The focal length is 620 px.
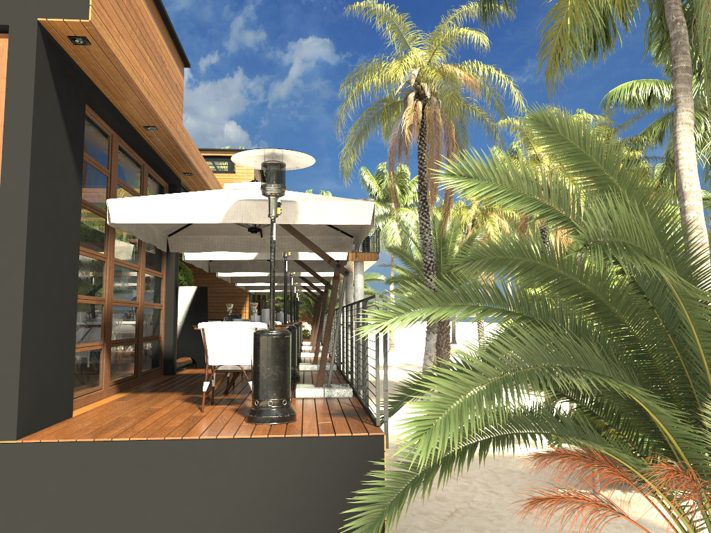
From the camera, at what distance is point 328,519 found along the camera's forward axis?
427 centimetres

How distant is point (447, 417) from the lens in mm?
3045

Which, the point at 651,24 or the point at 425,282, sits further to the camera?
the point at 425,282

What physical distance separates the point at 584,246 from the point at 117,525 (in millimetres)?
3535

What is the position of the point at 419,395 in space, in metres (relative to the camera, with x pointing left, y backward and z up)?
(-0.52, -5.05, -1.15)

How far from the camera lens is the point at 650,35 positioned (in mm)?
13523

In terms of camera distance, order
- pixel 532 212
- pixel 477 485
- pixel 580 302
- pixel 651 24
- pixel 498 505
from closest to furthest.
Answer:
pixel 532 212, pixel 580 302, pixel 498 505, pixel 477 485, pixel 651 24

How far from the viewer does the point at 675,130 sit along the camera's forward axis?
36.2 ft

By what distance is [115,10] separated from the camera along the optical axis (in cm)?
625

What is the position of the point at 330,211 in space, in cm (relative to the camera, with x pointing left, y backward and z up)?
(22, -560, 40)

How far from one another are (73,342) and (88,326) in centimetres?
81

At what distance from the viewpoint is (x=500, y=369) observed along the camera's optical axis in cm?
328

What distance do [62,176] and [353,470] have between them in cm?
323

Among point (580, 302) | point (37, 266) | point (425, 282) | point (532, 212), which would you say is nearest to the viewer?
point (532, 212)

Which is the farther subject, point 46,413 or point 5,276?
point 46,413

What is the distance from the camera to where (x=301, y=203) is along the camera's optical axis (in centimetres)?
558

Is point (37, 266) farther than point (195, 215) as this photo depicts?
No

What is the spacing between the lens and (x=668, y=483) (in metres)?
3.83

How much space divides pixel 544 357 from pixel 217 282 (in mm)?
19853

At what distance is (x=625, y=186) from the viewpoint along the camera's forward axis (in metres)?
4.73

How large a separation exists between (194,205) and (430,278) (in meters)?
15.0

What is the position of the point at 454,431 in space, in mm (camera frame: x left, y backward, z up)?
(-479, -2978, -855)

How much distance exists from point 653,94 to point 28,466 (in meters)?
28.9
